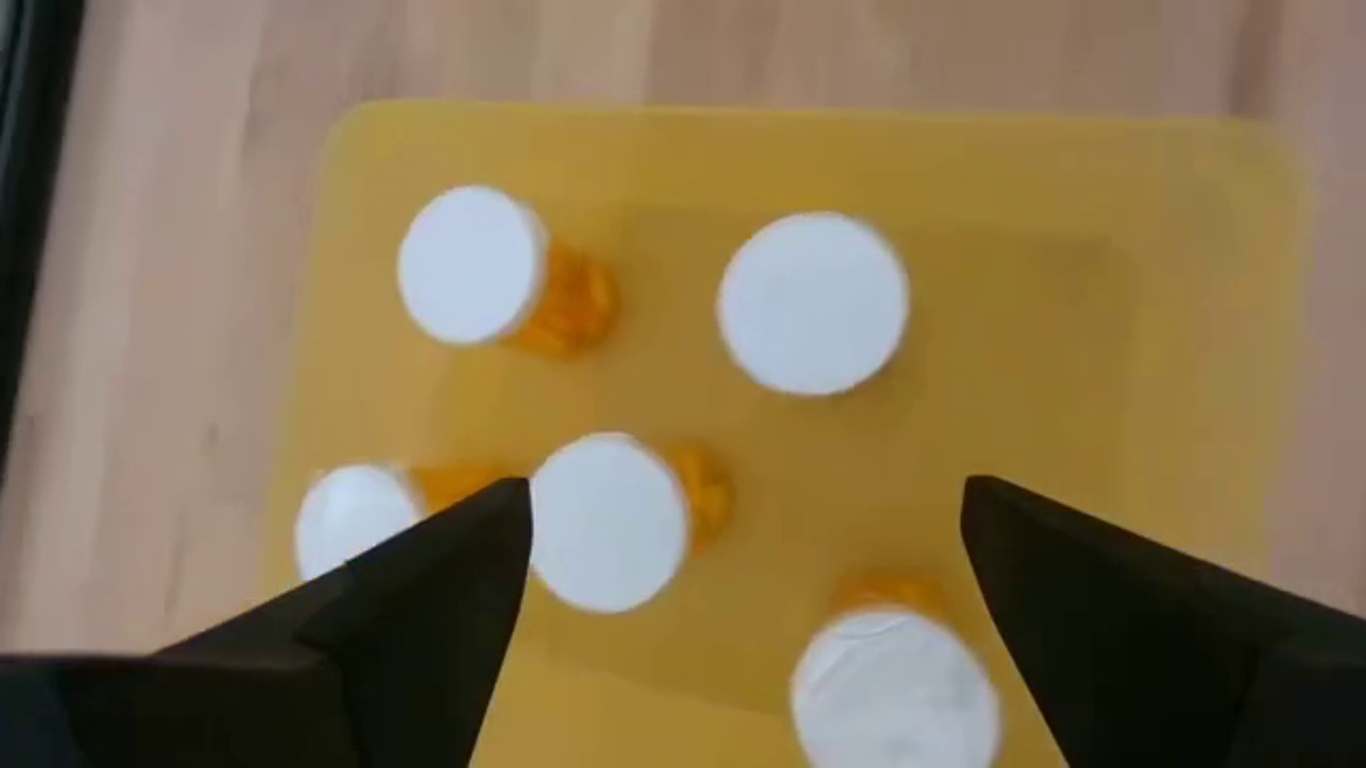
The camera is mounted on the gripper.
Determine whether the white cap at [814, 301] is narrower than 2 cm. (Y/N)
N

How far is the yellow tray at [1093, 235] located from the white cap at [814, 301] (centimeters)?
Approximately 11 cm

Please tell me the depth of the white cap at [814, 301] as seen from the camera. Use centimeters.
Approximately 17 cm

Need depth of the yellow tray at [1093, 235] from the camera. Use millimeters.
Approximately 211 mm

